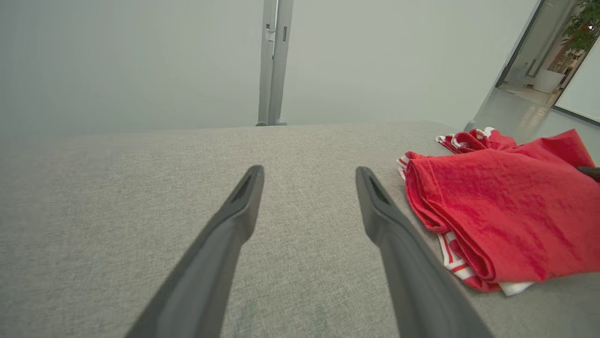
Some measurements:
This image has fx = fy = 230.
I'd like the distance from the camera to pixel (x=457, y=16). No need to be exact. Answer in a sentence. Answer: From the viewpoint of this photo, pixel (x=457, y=16) is 74 centimeters away.
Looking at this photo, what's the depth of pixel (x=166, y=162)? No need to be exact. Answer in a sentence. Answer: Pixel (x=166, y=162) appears at a camera distance of 26 centimeters.
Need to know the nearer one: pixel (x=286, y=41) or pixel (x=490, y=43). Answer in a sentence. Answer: Of pixel (x=286, y=41) and pixel (x=490, y=43), the lower depth value goes to pixel (x=286, y=41).
